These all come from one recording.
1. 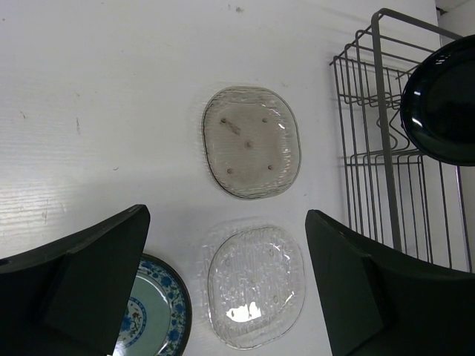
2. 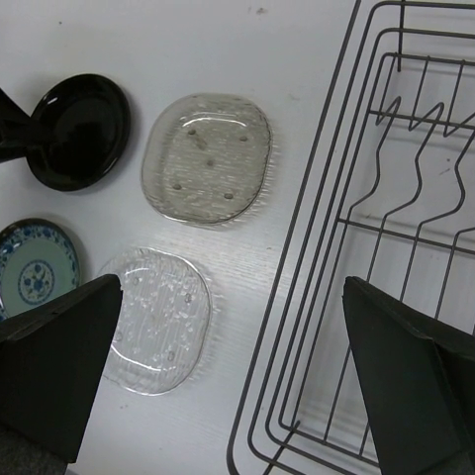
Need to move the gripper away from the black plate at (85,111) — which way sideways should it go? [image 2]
right
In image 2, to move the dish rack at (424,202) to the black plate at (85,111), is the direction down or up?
up
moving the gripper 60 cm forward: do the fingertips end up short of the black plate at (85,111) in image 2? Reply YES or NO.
NO
